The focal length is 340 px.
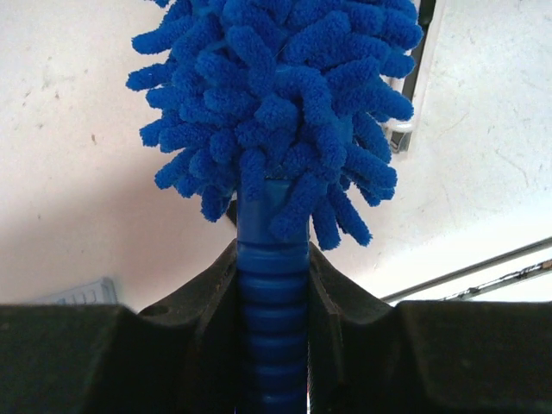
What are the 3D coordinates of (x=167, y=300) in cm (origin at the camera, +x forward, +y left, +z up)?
(8.3, 2.7, -2.3)

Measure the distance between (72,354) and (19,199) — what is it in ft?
1.300

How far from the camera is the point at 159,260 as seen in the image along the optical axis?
1.033 ft

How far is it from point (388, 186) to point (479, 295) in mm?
227

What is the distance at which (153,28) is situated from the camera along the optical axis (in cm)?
32.8

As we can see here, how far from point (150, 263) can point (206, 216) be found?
22.9 cm

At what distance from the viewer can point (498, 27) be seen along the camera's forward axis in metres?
0.277

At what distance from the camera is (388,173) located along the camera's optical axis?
4.02 inches

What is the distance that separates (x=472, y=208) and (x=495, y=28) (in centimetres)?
15.1

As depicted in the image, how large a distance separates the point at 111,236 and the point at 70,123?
0.405 ft

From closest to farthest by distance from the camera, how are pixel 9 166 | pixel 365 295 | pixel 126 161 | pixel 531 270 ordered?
pixel 365 295 → pixel 531 270 → pixel 126 161 → pixel 9 166

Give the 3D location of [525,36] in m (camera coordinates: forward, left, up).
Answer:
(0.274, -0.203, 0.139)

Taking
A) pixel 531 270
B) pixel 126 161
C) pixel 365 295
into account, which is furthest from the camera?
pixel 126 161

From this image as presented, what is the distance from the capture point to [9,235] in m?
0.343

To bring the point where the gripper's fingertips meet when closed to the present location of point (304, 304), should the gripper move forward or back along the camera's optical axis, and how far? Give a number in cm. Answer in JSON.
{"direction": "back", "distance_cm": 4.0}

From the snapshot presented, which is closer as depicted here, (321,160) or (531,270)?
(321,160)

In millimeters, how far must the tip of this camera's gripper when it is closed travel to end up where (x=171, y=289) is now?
197

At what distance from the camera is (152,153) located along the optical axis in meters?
0.321

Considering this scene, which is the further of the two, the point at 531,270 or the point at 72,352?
the point at 531,270

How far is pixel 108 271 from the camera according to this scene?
12.70 inches

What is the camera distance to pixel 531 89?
0.889 feet

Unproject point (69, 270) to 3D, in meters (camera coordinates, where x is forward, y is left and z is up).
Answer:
(0.329, 0.203, -0.063)

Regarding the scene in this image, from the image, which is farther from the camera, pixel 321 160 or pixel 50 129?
pixel 50 129

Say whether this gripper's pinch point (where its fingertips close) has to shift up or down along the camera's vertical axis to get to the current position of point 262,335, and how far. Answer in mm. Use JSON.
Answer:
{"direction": "down", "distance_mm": 22}

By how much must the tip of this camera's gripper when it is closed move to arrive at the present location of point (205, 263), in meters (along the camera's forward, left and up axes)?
(0.158, 0.062, -0.034)

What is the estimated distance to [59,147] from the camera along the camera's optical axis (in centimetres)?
33.9
